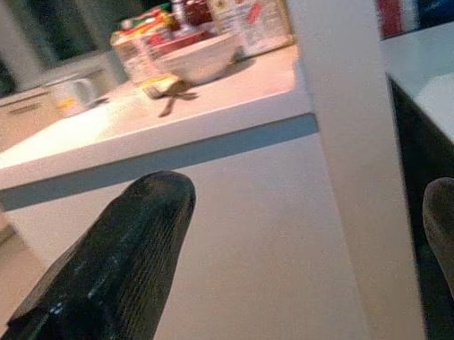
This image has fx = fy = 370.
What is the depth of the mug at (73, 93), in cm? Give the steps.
Actual size ≈ 8.1 cm
Opposite edges: (65, 76), (82, 111)
Size in pixels = √((82 - 65)² + (111 - 76)²) = 39 px
Depth = focal length · actual size / size in pixels = 370 · 8.1 / 39 = 76.8 cm
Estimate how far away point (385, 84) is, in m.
0.429
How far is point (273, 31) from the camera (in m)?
0.744
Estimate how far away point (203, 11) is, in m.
0.815
